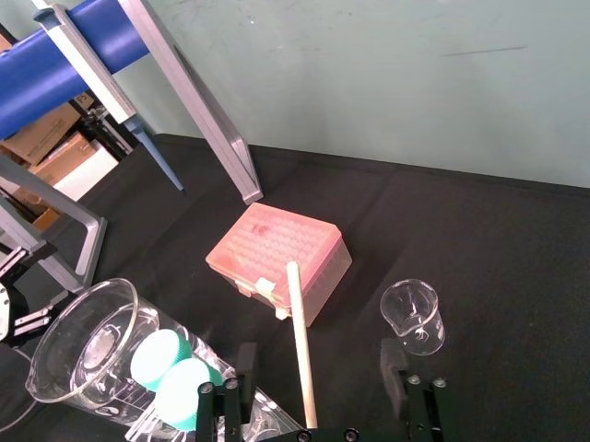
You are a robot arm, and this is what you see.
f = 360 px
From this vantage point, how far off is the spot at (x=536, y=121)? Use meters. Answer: 0.57 meters
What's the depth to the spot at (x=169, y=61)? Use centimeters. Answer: 40 centimeters
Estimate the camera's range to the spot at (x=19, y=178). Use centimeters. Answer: 50 centimeters
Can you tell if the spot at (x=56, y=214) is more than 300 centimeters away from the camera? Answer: nope
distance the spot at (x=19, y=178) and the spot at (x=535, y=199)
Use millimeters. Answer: 623 millimeters
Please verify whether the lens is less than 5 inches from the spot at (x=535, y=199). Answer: nope
